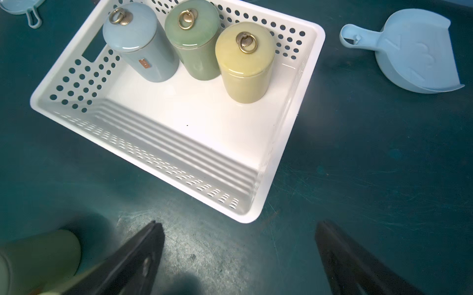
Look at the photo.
From the wrist camera view, how far is the yellow canister at (245, 47) from the fingertips? Roughly is fine. Don't use digits.
Answer: two hundred one millimetres
From the wrist camera view, how far is the yellow-green canister at (193, 21) from the fingertips? Roughly is fine. Don't use digits.
Answer: two hundred forty-eight millimetres
From the wrist camera view, how far is the basket at (207, 142) from the fingertips? Roughly is fine. Don't use digits.
Answer: two hundred two millimetres
